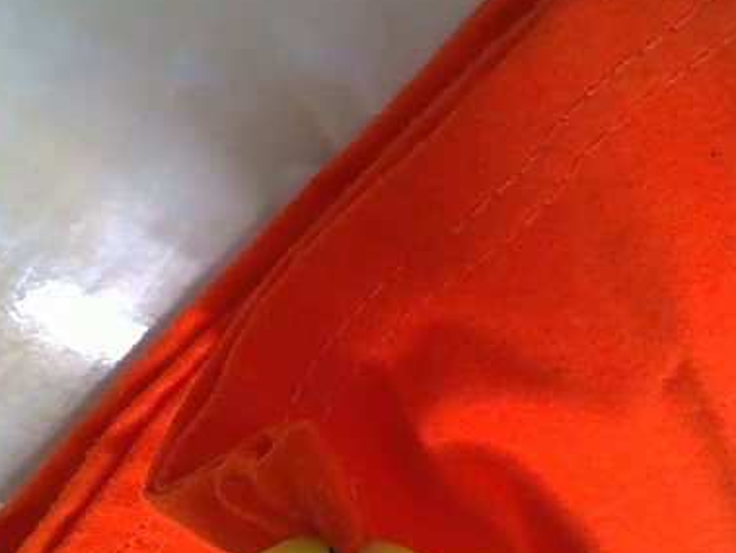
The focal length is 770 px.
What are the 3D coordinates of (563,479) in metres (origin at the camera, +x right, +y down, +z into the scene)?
(0.035, 0.036, 0.136)

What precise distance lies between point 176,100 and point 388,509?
75mm

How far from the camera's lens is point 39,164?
0.108 meters

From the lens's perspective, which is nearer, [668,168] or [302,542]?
[302,542]

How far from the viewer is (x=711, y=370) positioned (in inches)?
5.21

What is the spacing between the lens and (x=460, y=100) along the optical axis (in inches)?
4.31

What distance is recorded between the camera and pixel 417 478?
0.427 feet

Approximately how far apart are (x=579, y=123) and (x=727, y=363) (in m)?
0.052

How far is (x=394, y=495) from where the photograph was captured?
5.10 inches

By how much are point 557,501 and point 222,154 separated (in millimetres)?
85

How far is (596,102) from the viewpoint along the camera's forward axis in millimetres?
112

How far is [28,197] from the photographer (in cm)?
11.0

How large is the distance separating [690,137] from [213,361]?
79 millimetres

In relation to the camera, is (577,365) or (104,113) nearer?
(104,113)

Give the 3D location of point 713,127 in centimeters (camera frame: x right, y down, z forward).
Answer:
(5.1, -2.2, 11.5)

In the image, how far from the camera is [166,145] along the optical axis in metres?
0.109

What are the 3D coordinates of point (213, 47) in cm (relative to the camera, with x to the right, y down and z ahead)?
(-2.1, -3.1, 10.4)

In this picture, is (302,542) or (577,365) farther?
(577,365)

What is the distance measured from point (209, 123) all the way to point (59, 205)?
26 millimetres

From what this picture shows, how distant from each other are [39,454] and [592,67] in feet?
0.357

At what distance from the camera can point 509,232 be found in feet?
0.386
